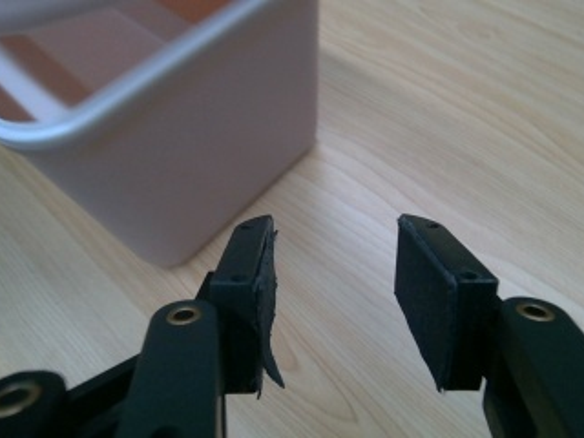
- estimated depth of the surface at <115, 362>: 0.224 m.
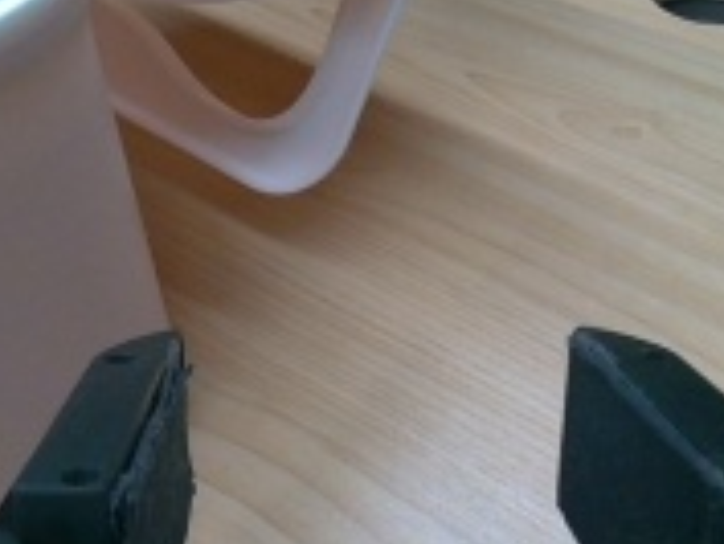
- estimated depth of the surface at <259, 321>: 0.261 m.
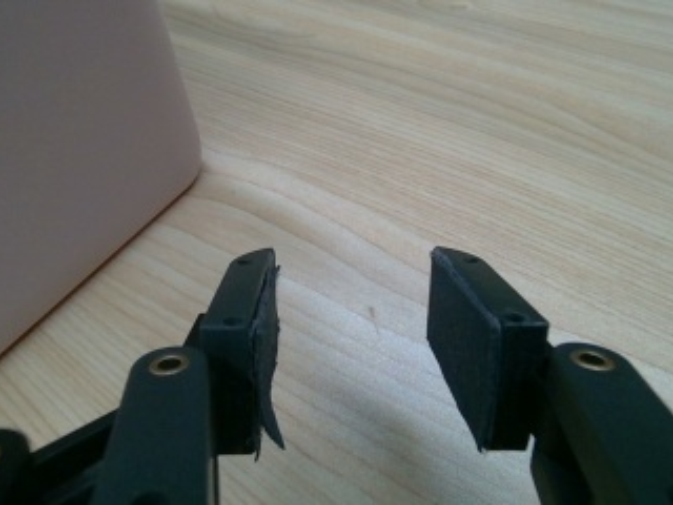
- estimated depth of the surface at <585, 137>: 0.199 m.
